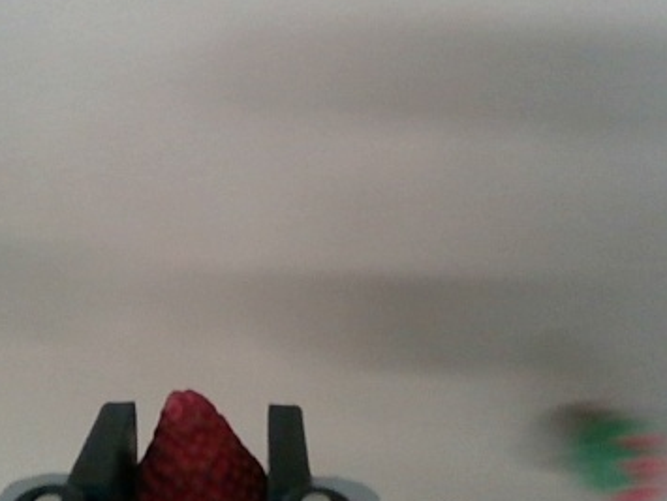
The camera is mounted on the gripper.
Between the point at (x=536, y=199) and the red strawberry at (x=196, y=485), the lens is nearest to the red strawberry at (x=196, y=485).
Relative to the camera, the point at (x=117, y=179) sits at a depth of 25 cm.
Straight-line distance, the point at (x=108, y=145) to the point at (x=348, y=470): 16 cm.
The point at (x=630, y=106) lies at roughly 25 cm from the camera.
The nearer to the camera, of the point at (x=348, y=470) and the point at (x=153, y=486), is the point at (x=153, y=486).
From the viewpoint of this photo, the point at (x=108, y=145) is 25 cm away.
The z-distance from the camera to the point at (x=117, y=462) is 14 cm.
